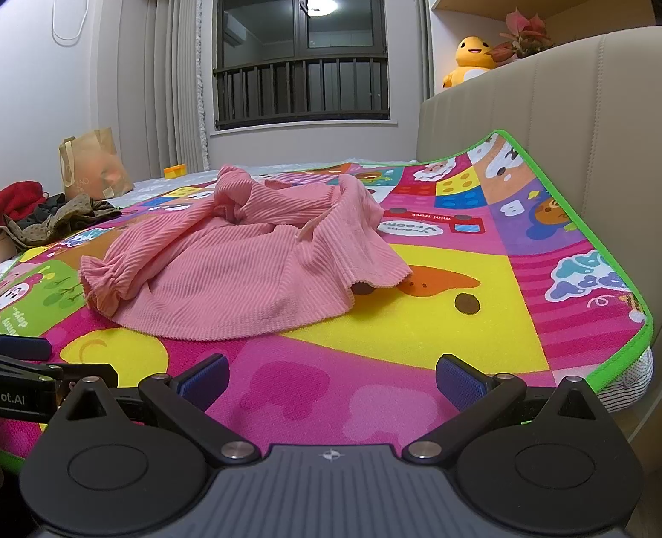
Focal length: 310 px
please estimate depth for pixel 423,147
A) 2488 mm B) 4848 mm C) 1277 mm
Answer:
C
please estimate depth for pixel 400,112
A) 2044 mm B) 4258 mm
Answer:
A
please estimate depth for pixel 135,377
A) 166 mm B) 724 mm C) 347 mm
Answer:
A
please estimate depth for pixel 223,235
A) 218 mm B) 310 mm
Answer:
B
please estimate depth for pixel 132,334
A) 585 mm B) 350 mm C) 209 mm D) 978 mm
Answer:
C
